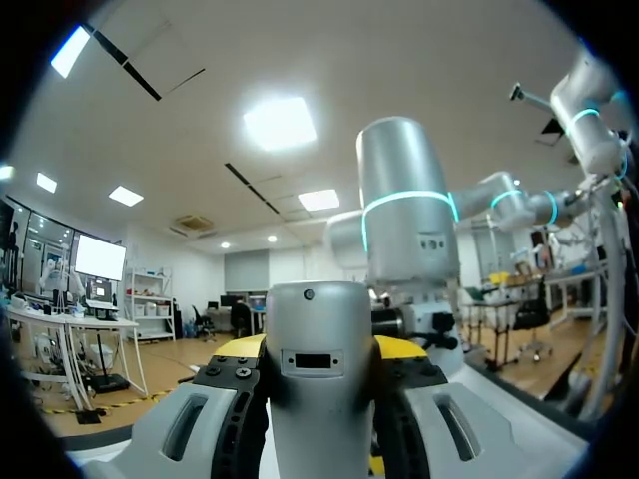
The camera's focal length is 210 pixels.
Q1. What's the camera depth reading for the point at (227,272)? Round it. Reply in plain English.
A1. Somewhere near 216 inches.

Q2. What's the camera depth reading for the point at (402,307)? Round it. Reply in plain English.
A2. Somewhere near 7 inches.

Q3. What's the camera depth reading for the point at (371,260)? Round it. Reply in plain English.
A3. Somewhere near 8 inches.

